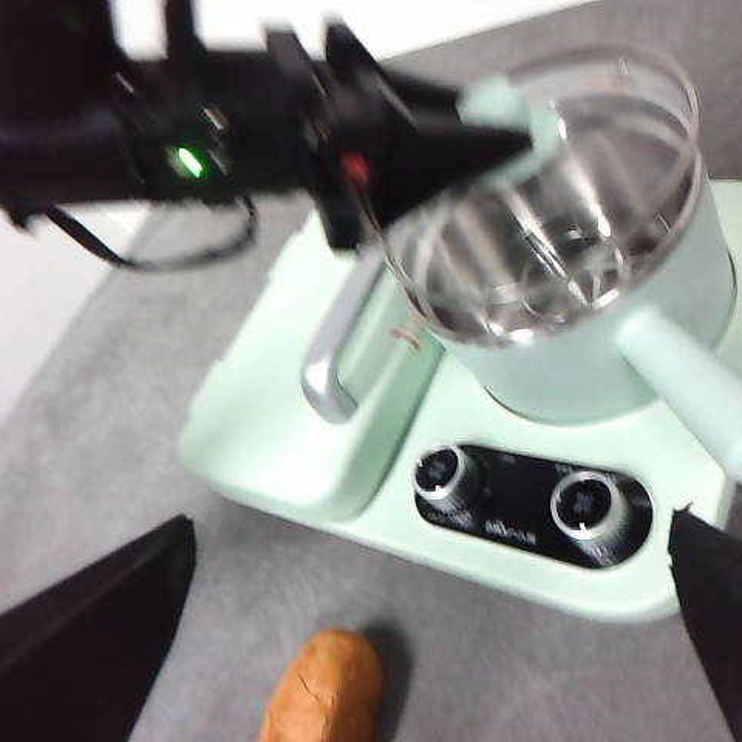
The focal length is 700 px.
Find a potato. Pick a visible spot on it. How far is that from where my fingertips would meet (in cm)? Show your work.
Where the fingertips would meet: pixel (436, 536), depth ≈ 12.3 cm
Potato: pixel (323, 702), depth ≈ 36.6 cm
Forward = object depth - fingertip depth = 36.6 - 12.3 = 24.3 cm
Right of the fingertips ≈ -5.7 cm
Down from the fingertips ≈ 14.5 cm
Total distance = √(forward² + right² + down²) = √(24.3² + (-5.7)² + 14.5²) = 28.9 cm
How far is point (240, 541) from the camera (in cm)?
52.7
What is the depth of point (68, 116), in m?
0.256
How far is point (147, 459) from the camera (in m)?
0.644
